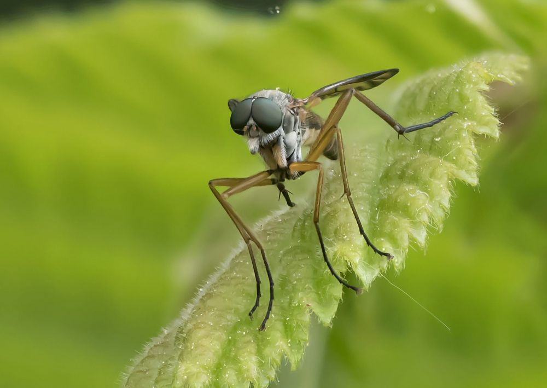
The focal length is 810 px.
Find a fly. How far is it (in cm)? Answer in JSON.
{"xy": [285, 158], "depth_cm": 3.9}
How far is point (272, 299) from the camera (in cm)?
3.2
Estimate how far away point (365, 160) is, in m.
0.035
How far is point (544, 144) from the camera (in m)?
0.042
